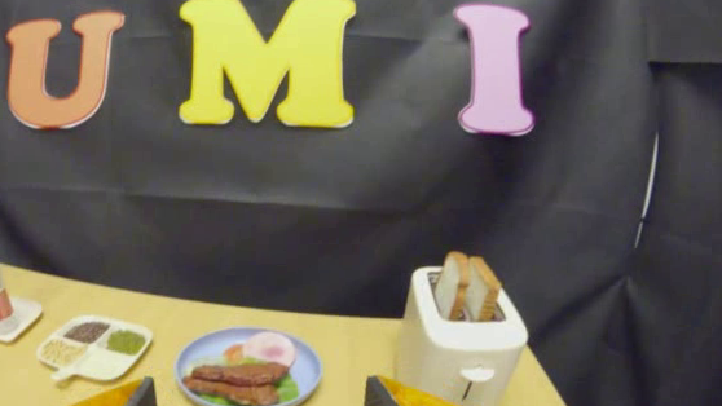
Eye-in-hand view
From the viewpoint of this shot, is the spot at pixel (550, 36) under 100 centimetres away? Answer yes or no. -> Yes.
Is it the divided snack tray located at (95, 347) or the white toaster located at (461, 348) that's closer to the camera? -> The white toaster.
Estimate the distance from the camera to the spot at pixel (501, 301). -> 47.9 centimetres.
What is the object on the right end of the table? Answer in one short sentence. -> It is a white toaster with two slices of bread in it.
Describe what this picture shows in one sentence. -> A light wooden table holds a toaster with bread, a plate of food and a divided dish of seasonings, in front of a black cloth with colorful letters on it.
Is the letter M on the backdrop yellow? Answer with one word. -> Yes
